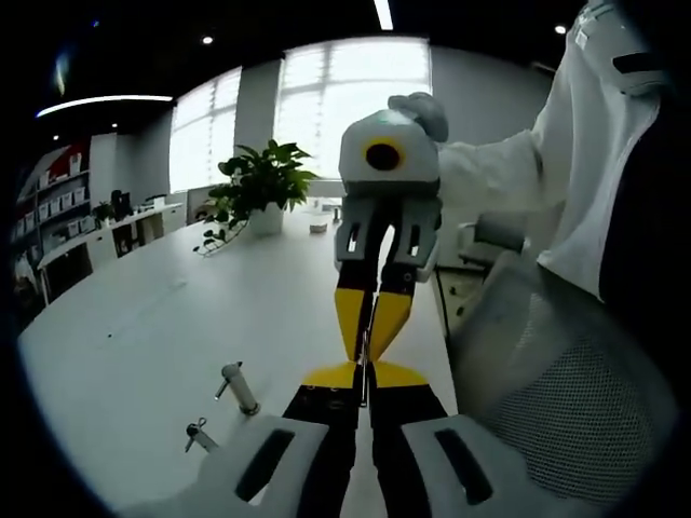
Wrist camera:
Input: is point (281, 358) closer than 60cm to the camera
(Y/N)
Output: Y
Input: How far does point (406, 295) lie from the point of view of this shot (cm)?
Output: approximately 14.2cm
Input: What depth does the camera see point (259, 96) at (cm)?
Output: approximately 207.5cm
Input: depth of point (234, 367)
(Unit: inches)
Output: approximately 6.9in
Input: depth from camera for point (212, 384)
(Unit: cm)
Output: approximately 21.1cm
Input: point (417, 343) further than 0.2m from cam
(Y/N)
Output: Y
